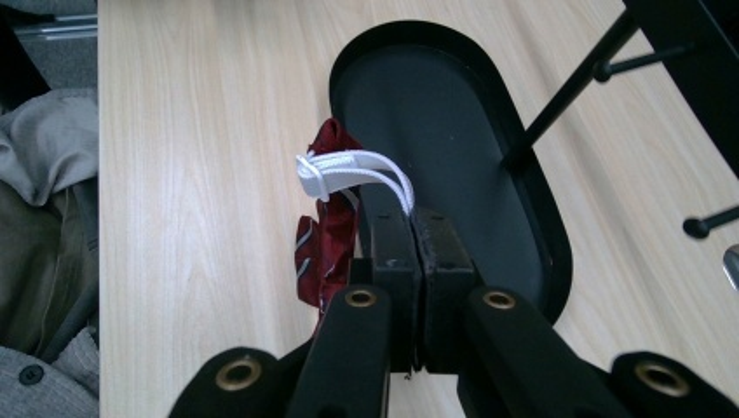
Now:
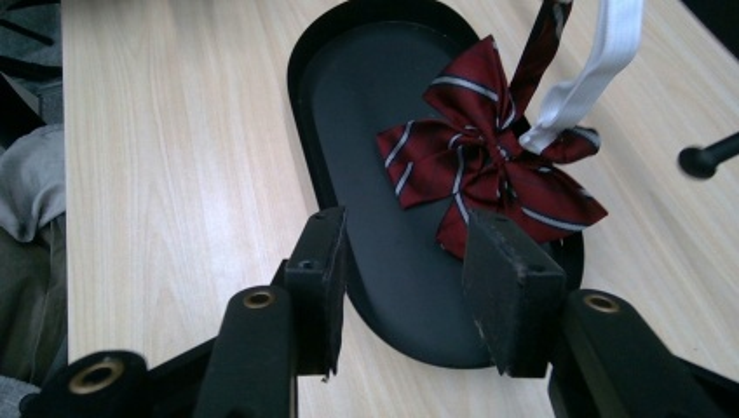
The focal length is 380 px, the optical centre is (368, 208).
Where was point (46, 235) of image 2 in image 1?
[57, 202]
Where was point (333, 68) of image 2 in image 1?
[366, 81]
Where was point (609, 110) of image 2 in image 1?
[597, 154]
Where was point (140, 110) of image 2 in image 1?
[177, 93]
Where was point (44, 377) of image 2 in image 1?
[53, 339]
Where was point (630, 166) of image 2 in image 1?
[609, 204]
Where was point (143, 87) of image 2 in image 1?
[181, 71]
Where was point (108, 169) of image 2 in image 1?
[144, 147]
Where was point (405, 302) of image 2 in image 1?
hidden
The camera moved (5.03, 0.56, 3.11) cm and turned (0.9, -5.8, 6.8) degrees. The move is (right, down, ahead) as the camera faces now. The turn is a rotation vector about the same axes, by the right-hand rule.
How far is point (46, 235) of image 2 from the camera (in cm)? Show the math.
Match in image 1: (57, 202)
Lens distortion: small
Corrected for the turn = (57, 202) rotated by (-0.9, 5.8, -6.8) degrees = (118, 240)
Shift in x = 118 - 46 = 72 px
Pixels from centre = 118 - 368 = -250 px
Depth = (focal length · move right - pixels from centre · move ahead) / shift = (380 · 5.03 - (-250) · 3.11) / 72 = (1911.4 - (-777.5)) / 72 = 2688.9 / 72 = 37.3 cm
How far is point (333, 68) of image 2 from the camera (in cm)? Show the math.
Match in image 1: (366, 81)
Lens distortion: small
Corrected for the turn = (366, 81) rotated by (-0.9, 5.8, -6.8) degrees = (390, 86)
Shift in x = 390 - 333 = 57 px
Pixels from centre = 390 - 368 = 22 px
Depth = (focal length · move right - pixels from centre · move ahead) / shift = (380 · 5.03 - 22 · 3.11) / 57 = (1911.4 - 68.42) / 57 = 1842.98 / 57 = 32.3 cm
